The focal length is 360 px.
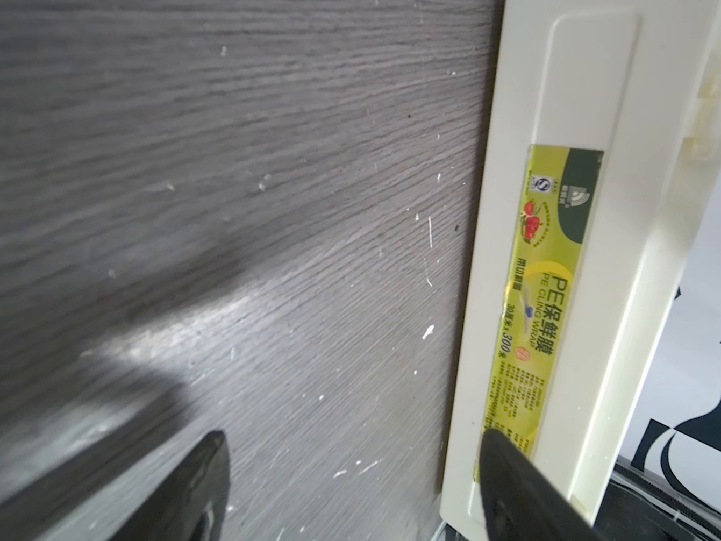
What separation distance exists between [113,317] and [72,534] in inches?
1.96

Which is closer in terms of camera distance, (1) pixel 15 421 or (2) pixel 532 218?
(1) pixel 15 421

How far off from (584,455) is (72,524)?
206 mm

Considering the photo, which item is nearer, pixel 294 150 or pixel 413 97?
pixel 294 150

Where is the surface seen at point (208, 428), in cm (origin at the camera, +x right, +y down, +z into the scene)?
(-4.4, 4.2, 10.4)

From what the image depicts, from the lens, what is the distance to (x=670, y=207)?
0.132 m

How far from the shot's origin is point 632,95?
12.7 cm

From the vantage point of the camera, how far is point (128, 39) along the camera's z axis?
0.203ft

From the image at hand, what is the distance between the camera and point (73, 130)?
0.060 m

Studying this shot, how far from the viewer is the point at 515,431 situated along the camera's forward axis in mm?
210

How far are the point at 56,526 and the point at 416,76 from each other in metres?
0.153

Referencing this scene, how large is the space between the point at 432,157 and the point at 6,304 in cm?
13.5

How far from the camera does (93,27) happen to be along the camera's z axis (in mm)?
58

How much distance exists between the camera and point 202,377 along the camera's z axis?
9.7 cm

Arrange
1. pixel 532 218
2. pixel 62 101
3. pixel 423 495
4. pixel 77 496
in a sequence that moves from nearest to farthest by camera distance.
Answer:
pixel 62 101, pixel 77 496, pixel 532 218, pixel 423 495

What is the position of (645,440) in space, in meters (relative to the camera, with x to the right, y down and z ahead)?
(0.453, 0.253, 0.613)

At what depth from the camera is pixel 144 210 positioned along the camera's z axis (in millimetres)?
73

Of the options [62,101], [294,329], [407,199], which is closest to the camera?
[62,101]

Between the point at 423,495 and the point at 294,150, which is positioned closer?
the point at 294,150

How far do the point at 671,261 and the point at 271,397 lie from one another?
0.496ft

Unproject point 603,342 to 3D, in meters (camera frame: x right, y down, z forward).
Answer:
(0.104, 0.029, 0.163)

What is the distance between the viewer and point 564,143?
14.7 cm

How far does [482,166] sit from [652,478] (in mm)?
706
